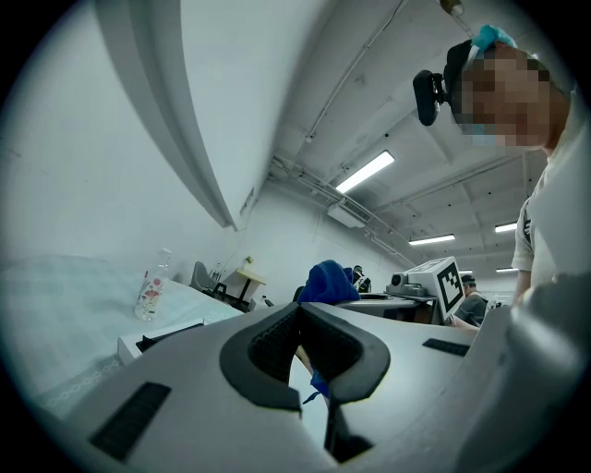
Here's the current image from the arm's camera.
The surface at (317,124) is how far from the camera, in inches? 62.6
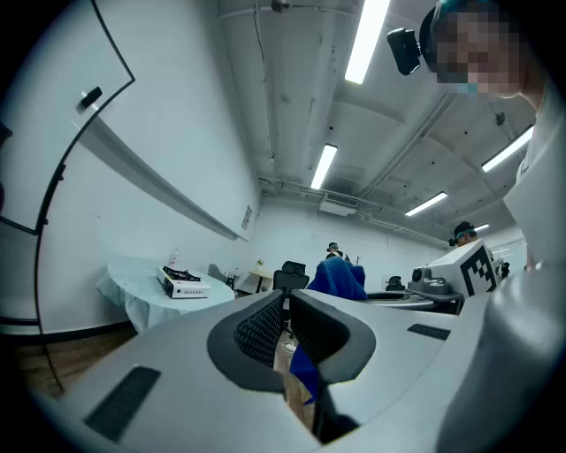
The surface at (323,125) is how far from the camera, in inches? 73.1
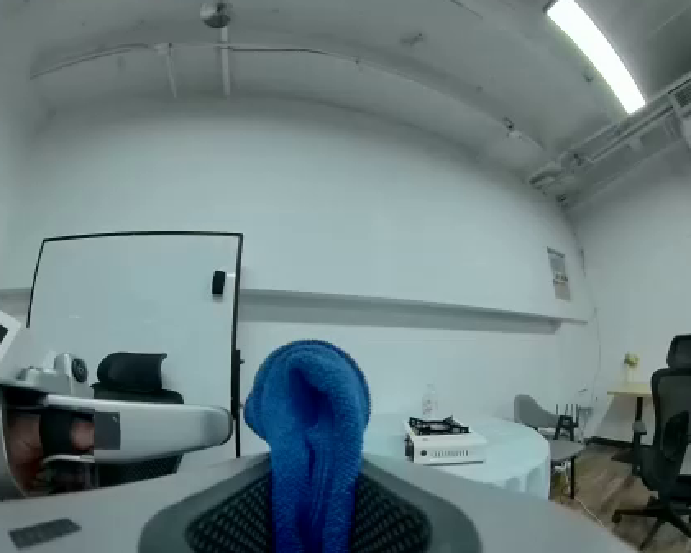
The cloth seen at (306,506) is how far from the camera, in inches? 2.6
